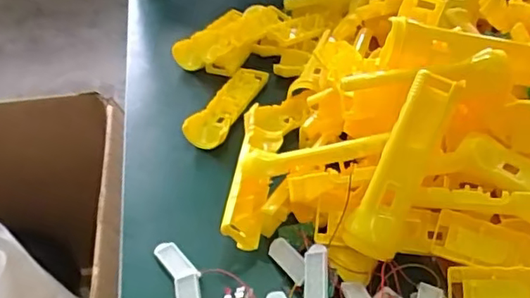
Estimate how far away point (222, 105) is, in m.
0.688
